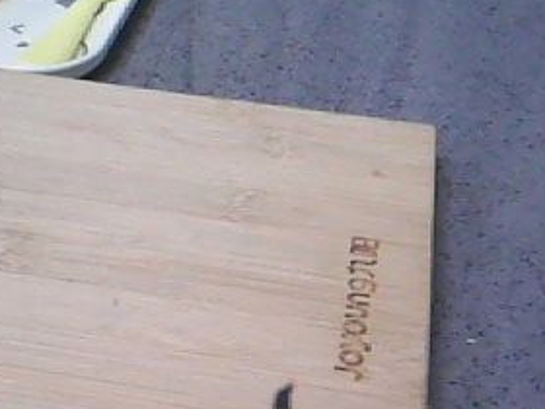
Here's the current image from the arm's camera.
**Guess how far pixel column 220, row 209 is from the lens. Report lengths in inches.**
About 14 inches

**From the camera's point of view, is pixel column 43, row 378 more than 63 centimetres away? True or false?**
False

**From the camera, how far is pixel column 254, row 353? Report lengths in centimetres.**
About 29 centimetres

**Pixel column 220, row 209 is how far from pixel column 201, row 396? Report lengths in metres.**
About 0.09 metres

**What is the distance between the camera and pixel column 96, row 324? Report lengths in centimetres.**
About 30 centimetres

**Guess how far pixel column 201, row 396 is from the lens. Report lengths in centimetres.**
About 28 centimetres

